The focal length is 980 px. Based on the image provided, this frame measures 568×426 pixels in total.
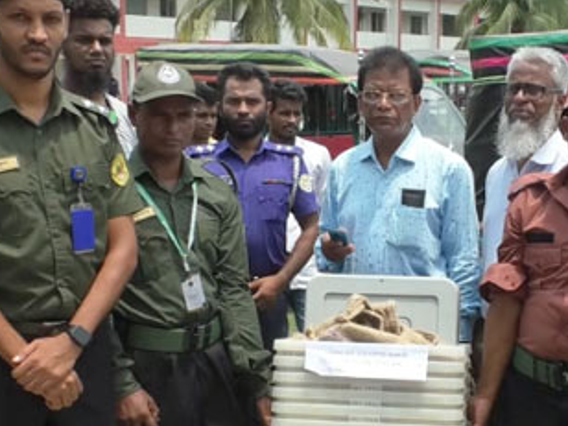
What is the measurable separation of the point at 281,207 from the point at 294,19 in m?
26.8

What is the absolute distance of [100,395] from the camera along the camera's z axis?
2.80m

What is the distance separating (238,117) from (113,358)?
162cm

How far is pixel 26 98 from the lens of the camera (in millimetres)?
2729

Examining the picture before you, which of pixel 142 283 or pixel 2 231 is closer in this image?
pixel 2 231

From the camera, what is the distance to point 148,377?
312cm

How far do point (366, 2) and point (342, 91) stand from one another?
3284 centimetres

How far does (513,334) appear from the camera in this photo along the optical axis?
2993 mm

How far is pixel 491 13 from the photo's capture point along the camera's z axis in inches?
1695

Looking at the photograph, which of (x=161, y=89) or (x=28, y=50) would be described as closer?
(x=28, y=50)

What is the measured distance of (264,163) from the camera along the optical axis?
14.2ft

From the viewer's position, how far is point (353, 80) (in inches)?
680

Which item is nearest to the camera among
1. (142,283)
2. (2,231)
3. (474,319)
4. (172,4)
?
(2,231)

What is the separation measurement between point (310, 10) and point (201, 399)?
1117 inches

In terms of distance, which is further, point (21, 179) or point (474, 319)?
point (474, 319)

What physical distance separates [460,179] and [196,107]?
3.44 feet

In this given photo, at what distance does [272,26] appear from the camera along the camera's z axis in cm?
3036

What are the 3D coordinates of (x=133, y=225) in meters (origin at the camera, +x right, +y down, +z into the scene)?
(-0.44, 0.04, 2.88)

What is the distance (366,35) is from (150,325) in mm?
47204

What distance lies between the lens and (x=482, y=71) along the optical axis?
896 cm

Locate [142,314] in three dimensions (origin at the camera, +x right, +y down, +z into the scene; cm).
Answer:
(-44, 32, 311)

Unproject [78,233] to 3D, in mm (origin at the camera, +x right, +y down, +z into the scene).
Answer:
(-556, 57, 2695)

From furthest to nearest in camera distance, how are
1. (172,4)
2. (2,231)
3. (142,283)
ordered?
(172,4)
(142,283)
(2,231)
